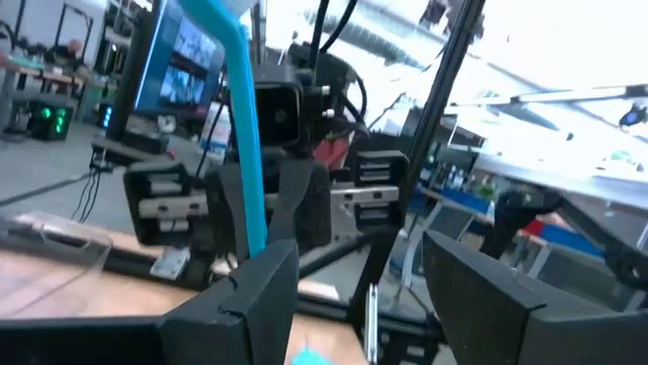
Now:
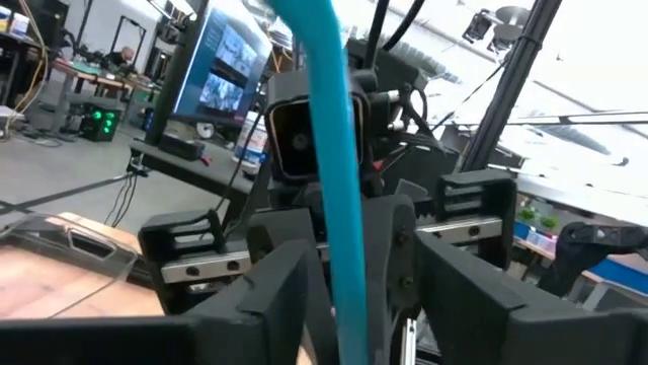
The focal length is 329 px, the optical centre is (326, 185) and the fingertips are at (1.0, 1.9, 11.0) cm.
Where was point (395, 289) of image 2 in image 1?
[314, 231]
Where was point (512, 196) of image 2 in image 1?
[406, 167]
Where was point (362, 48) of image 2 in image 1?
[307, 51]
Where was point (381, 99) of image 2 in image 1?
[315, 92]
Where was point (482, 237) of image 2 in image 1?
[384, 200]
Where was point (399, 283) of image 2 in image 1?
[316, 226]
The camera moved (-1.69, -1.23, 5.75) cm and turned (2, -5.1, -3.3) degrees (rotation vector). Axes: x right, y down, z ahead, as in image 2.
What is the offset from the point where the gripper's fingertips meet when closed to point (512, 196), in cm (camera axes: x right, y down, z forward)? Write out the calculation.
Match in image 1: (406, 167)
Lens distortion: small
With the camera's turn undone = (406, 167) rotated by (-2, 5.1, 3.3) degrees = (438, 184)
Disparity in x = 438 - 512 = -74 px
Pixels from centre = 438 - 326 = 112 px
Depth = (focal length · move right - pixels from centre · move ahead) / disparity = (329 · (-1.69) - 112 · 5.75) / (-74) = (-556.01 - 644) / (-74) = -1200.01 / (-74) = 16.2 cm
Right of the camera = (x - centre x) · depth / focal length = (512 - 326) · 16.2 / 329 = 9.2 cm
Down from the camera = (y - centre y) · depth / focal length = (196 - 185) · 16.2 / 329 = 0.5 cm
From the fingertips = (right, down, depth) - fingertips = (9.2, 0.5, 16.2) - (1.0, 1.9, 11.0) = (8.2, -1.4, 5.2) cm
Between the fingers? no
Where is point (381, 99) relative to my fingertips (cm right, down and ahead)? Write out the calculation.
Match in image 1: (315, 92)
Lens distortion: small
With the camera's turn undone = (315, 92) rotated by (-2, 5.1, 3.3) degrees = (349, 105)
Disparity in x = 349 - 381 = -32 px
Pixels from centre = 349 - 326 = 23 px
Depth = (focal length · move right - pixels from centre · move ahead) / disparity = (329 · (-1.69) - 23 · 5.75) / (-32) = (-556.01 - 132.25) / (-32) = -688.26 / (-32) = 21.5 cm
Right of the camera = (x - centre x) · depth / focal length = (381 - 326) · 21.5 / 329 = 3.6 cm
Down from the camera = (y - centre y) · depth / focal length = (99 - 185) · 21.5 / 329 = -5.6 cm
From the fingertips = (right, down, depth) - fingertips = (3.6, -5.6, 21.5) - (1.0, 1.9, 11.0) = (2.6, -7.5, 10.5) cm
Between the fingers? no
